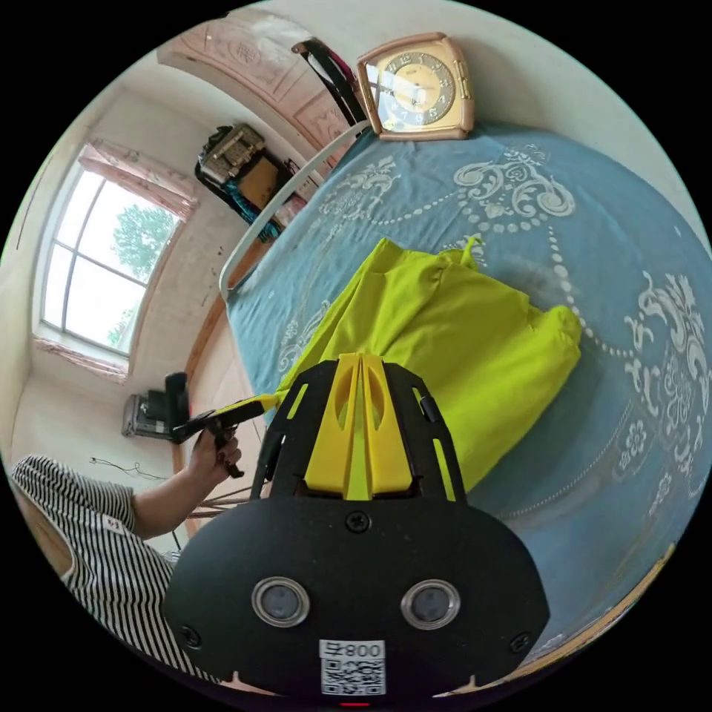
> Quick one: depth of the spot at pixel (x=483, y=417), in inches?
The spot at pixel (x=483, y=417) sits about 7.4 inches away.
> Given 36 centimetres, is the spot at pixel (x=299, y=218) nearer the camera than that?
no
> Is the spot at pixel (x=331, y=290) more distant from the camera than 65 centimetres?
no
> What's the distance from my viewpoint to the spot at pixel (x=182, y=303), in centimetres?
It's 228.1 centimetres away.
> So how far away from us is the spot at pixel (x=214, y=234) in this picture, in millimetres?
Looks like 2003 millimetres.
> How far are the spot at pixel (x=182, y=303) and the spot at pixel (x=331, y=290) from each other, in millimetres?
~3180 millimetres
